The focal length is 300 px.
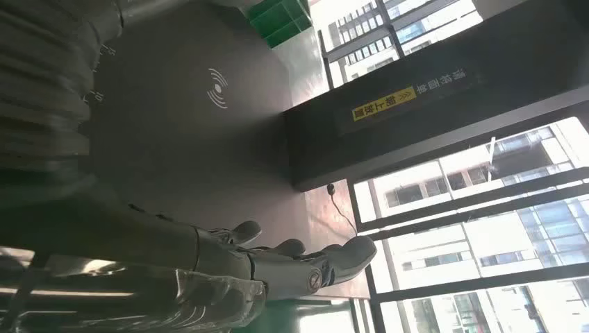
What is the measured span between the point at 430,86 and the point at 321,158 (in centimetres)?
17.7

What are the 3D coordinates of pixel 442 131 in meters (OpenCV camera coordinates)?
(0.186, -0.049, 0.373)

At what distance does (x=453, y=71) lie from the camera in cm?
39.3

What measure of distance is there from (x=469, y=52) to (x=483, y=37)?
2.5cm

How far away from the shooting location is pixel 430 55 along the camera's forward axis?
1.371ft

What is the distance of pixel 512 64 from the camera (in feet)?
1.177

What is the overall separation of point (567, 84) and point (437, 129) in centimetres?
13.5

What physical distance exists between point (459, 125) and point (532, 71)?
0.320ft

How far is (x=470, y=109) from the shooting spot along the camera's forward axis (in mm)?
365

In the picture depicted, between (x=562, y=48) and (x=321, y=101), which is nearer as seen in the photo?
(x=562, y=48)

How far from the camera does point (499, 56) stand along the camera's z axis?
1.211ft

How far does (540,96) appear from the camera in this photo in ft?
1.089

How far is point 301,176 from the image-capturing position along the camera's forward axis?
1.492ft

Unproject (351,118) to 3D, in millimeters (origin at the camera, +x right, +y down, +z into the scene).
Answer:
(87, -78, 445)

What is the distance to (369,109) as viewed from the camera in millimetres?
435

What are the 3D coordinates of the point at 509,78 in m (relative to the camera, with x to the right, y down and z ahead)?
(0.259, -0.111, 0.355)

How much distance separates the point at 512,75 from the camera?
354mm

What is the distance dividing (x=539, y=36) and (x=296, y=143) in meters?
0.336

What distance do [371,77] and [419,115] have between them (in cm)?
10.2
